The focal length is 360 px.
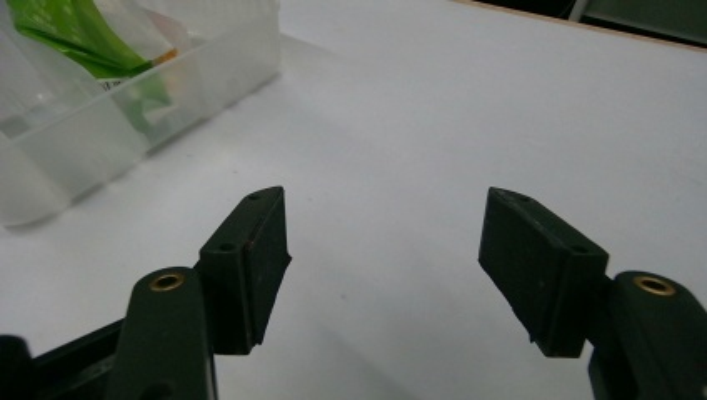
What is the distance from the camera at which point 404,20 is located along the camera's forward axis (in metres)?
0.362

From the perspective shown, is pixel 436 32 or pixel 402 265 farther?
pixel 436 32

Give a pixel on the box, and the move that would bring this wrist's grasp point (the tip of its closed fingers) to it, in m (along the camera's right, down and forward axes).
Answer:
(142, 100), offset (-0.130, -0.064, 0.096)

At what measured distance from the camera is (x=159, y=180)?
220mm

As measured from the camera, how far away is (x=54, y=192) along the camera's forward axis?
0.193 m

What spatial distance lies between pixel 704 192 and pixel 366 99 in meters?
0.215

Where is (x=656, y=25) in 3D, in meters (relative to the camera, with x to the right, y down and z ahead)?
(1.045, -0.600, 1.242)

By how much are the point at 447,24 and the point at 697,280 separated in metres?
0.289

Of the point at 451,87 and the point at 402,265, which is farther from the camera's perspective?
the point at 451,87

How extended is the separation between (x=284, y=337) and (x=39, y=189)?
151mm

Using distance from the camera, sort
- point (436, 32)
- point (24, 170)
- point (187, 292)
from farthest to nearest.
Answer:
point (436, 32), point (24, 170), point (187, 292)

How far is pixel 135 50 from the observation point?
0.206 metres

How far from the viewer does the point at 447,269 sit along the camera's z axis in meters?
0.178

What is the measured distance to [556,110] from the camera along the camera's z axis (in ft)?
0.850

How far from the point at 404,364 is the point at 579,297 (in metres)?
0.095

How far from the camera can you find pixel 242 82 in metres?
0.264

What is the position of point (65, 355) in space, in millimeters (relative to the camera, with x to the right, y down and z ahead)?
(-50, 27, 62)

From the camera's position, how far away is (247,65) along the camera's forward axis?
26.0 cm
